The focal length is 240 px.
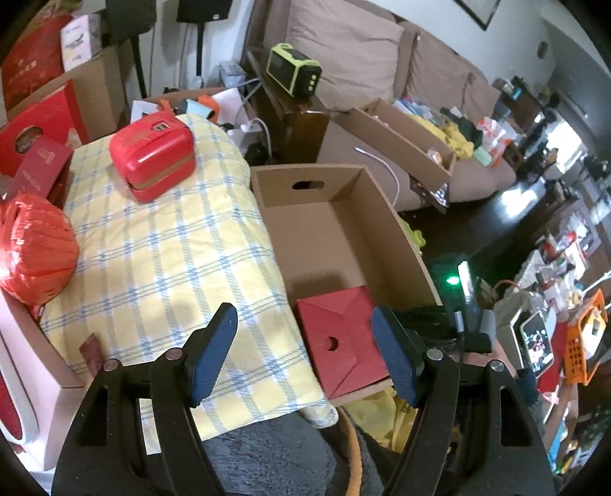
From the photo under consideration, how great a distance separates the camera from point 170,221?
0.652 feet

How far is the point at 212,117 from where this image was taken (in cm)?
55.3

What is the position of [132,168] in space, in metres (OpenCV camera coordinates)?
(-0.154, -0.069, 0.164)

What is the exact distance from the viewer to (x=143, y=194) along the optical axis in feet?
0.626

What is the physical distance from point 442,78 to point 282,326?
4.541ft

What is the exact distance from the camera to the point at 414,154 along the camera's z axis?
0.589 metres

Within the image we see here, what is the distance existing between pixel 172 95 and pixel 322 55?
0.493 metres

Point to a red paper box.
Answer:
[344, 335]

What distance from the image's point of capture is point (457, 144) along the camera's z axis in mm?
737

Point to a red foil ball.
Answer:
[34,247]

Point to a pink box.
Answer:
(31, 382)

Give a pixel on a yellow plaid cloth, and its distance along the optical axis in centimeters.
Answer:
(160,267), 17.7 centimeters

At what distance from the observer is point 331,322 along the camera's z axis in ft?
0.815

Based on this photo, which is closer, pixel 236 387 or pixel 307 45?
pixel 236 387

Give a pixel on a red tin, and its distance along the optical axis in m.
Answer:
(153, 159), 0.176 m

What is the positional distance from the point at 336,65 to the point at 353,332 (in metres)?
0.809

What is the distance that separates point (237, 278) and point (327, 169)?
0.306m

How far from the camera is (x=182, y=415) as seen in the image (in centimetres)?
4.3

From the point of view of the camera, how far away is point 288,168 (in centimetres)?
39.3

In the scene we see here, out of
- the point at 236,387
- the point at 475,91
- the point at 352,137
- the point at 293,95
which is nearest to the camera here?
the point at 236,387

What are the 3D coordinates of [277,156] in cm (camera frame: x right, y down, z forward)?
(-5.5, -18.9, 48.1)

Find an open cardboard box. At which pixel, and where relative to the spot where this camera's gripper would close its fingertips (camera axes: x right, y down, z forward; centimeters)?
[301, 199], offset (-0.5, -12.8, 34.8)

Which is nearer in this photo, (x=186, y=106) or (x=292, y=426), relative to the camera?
(x=292, y=426)
